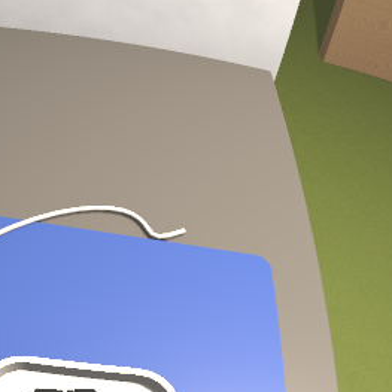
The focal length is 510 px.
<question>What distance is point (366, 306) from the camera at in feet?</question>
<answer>4.3</answer>
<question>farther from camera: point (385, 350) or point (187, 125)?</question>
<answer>point (385, 350)</answer>
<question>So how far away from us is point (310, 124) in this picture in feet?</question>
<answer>6.4</answer>
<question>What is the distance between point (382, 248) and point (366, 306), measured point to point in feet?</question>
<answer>0.9</answer>
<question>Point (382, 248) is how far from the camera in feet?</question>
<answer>5.0</answer>
